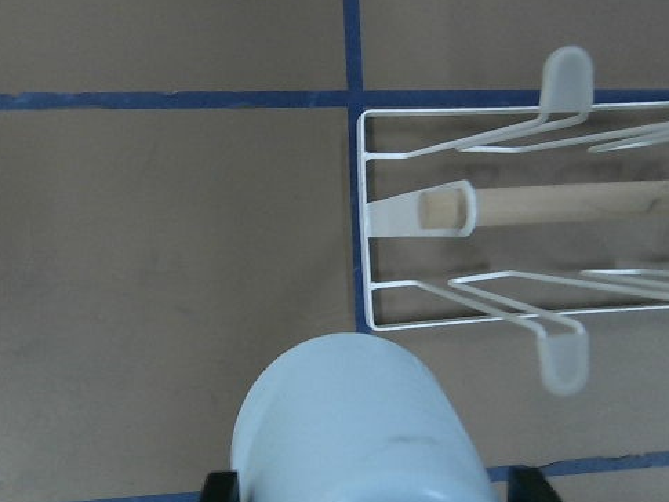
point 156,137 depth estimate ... 0.376 meters
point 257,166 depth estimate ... 0.385 meters
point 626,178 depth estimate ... 0.418 meters
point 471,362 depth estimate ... 0.405 meters
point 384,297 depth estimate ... 0.395 meters
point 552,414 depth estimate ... 0.413 meters
